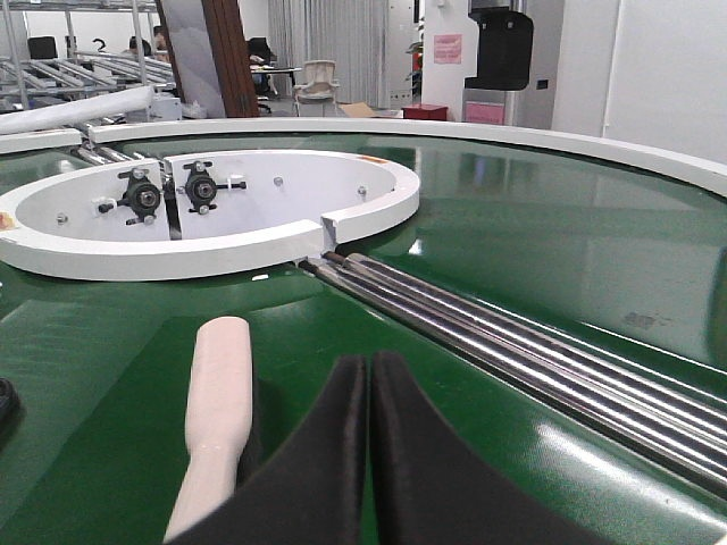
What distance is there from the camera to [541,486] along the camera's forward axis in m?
0.34

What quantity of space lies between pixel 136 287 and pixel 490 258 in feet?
1.33

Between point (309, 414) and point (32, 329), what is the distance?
531 mm

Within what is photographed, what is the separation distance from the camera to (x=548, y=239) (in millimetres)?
752

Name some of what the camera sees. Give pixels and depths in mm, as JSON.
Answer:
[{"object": "broom", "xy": [217, 397], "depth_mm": 322}]

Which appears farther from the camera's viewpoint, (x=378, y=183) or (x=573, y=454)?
(x=378, y=183)

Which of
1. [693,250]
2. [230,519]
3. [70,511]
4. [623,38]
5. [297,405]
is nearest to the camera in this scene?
[230,519]

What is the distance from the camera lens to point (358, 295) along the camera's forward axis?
0.59 metres

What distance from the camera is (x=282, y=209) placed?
117.0cm

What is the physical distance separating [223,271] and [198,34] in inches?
67.59

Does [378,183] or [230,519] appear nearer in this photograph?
[230,519]

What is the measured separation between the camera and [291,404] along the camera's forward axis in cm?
41.5

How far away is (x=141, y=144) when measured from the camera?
1.50 m

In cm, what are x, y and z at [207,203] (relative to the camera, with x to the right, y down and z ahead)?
(-31.7, -10.2, 113.9)

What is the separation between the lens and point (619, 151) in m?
1.18

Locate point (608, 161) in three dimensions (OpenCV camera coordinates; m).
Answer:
(0.525, -0.200, 1.227)

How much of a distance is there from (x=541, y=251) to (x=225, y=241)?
15.21 inches

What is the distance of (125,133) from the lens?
1.54 meters
